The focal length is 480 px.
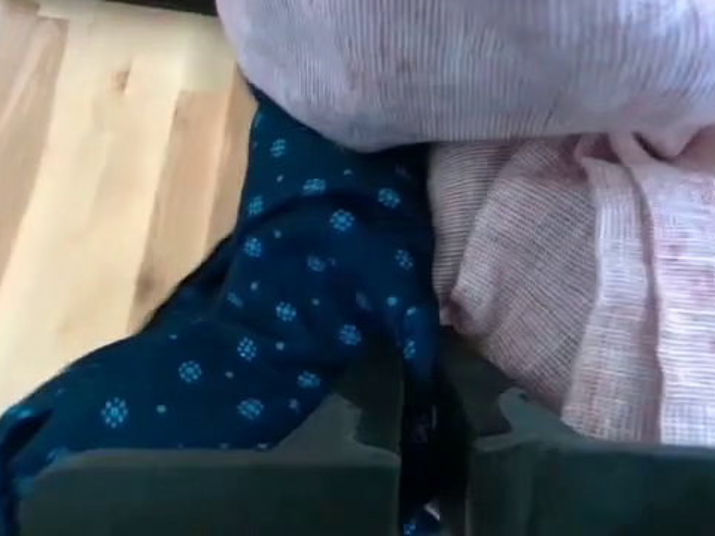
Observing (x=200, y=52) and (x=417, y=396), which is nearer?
(x=417, y=396)

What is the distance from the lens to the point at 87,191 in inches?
14.14

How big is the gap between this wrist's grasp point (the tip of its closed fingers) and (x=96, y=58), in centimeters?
43.7

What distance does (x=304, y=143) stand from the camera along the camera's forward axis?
0.388 ft

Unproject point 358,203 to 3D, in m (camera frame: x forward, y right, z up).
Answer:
(0.111, 0.000, 0.015)

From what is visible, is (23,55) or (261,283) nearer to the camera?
(261,283)

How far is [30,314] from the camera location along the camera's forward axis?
314 millimetres

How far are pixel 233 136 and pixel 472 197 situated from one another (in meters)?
0.331

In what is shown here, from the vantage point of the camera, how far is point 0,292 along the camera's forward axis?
316mm

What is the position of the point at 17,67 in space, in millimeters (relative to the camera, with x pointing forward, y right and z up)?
(396, -287, 169)

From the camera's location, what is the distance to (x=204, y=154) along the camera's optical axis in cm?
39.1

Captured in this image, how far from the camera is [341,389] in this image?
7.5 centimetres

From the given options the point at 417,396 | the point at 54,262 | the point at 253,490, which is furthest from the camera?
the point at 54,262

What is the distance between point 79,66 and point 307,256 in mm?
417

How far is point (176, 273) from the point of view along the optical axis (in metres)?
0.344

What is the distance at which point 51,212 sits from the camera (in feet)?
1.138

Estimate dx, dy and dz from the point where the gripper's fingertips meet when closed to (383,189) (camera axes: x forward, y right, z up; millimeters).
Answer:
(5, -2, 37)

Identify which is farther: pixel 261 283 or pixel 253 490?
pixel 261 283

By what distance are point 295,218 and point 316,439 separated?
60 millimetres

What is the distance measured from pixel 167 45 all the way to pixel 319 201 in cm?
41.1

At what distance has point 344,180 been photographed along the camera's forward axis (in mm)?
113

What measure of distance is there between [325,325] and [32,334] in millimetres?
296

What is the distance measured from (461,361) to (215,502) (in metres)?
0.059

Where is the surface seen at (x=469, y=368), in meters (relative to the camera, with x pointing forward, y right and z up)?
(0.083, 0.019, -0.017)

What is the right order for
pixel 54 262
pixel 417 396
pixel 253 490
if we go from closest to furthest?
pixel 253 490
pixel 417 396
pixel 54 262

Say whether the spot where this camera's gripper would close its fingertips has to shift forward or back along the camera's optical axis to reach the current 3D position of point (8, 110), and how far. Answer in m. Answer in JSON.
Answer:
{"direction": "forward", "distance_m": 0.268}
